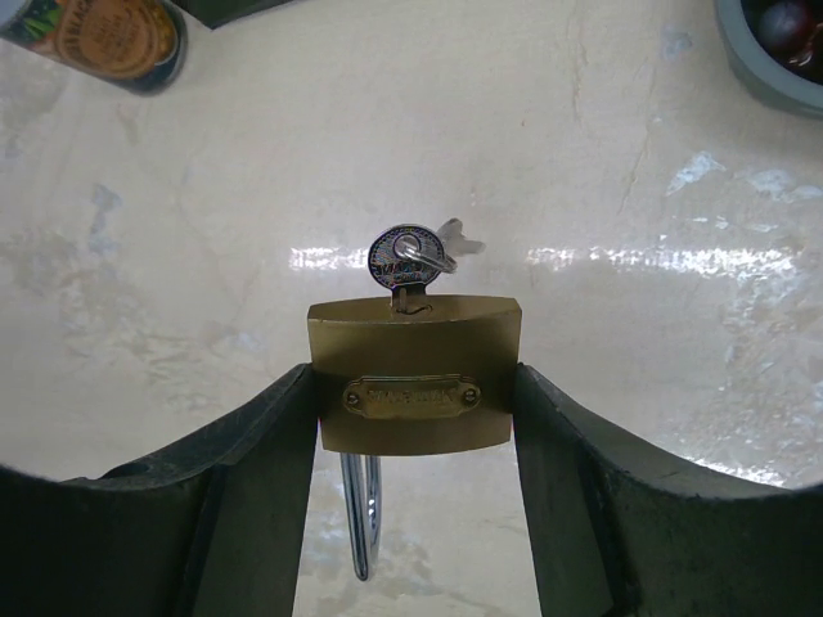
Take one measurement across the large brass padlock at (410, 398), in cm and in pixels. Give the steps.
True span ≈ 5.3 cm
Edges: (321, 410), (512, 386)
Span in the image = √((512 - 321)² + (410 - 386)²) = 193 px
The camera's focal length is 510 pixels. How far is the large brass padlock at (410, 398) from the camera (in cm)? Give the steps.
Depth = focal length · true span / span in the image = 510 · 5.3 / 193 = 14.0 cm
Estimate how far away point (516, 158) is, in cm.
30.2
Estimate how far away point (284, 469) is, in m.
0.103
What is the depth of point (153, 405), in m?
0.401
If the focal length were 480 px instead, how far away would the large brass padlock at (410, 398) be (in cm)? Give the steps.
Depth = focal length · true span / span in the image = 480 · 5.3 / 193 = 13.2 cm
